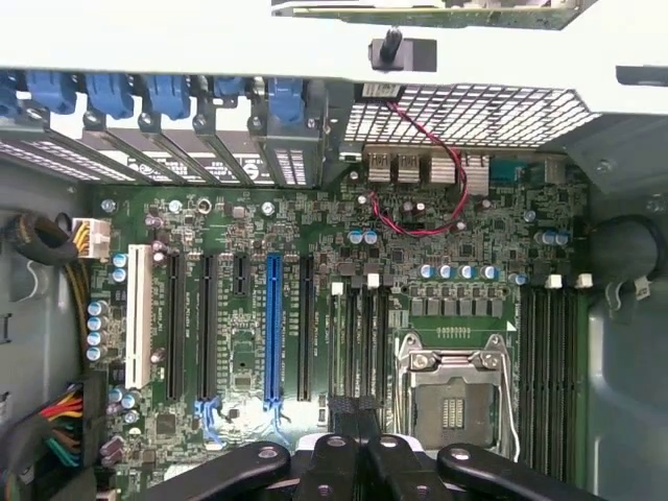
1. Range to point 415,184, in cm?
26.1 cm
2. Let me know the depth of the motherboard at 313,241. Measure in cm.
26.6 cm
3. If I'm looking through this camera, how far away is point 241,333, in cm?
26.3 cm
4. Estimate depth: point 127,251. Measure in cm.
26.0 cm
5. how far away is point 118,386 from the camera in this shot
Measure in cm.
25.5 cm
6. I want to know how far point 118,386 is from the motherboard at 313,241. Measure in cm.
15.2 cm
